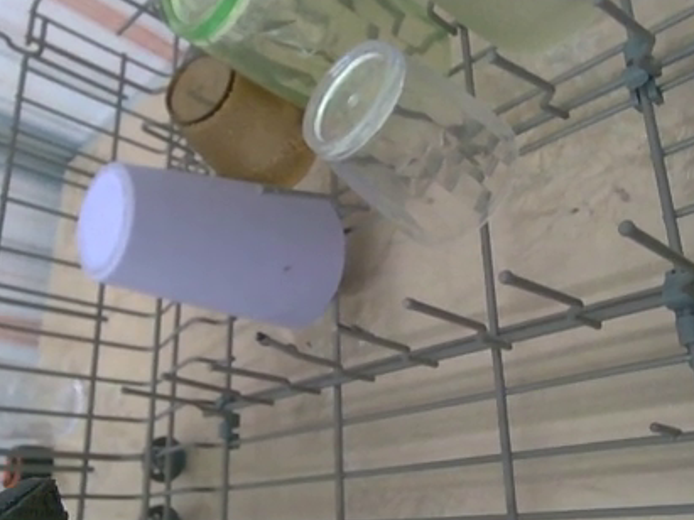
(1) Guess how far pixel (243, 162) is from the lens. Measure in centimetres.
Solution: roughly 40.9 cm
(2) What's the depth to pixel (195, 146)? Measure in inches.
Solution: roughly 16.1 in
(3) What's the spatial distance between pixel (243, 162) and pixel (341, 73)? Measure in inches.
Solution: roughly 4.9 in
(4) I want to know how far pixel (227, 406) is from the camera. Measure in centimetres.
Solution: roughly 47.3 cm
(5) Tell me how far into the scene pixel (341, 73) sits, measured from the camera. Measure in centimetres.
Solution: roughly 30.3 cm
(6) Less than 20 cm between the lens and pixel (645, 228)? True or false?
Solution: false
